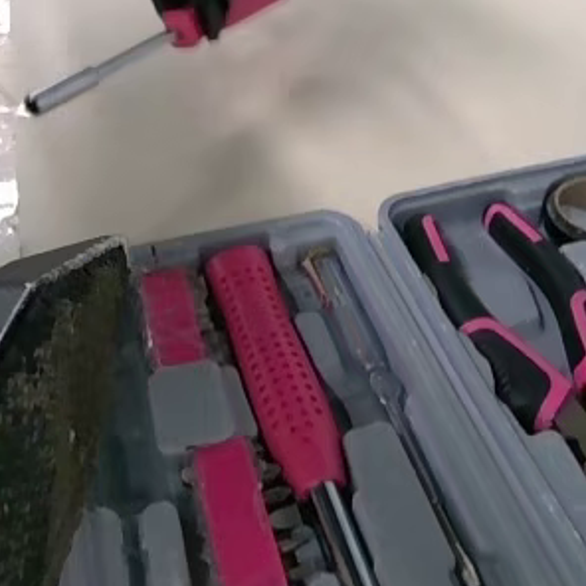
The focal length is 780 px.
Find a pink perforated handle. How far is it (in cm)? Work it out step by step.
Pixel: (278, 377)
Opposite edges: (245, 381), (308, 358)
Apparent span = sqrt((308 - 245)^2 + (381 - 358)^2) = 67 px
Real span ≈ 2.1 cm
Depth = focal length * real span / apparent span = 780 * 2.1 / 67 = 24.4 cm
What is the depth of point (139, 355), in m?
0.254
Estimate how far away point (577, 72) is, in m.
0.433
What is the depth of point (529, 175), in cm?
32.4
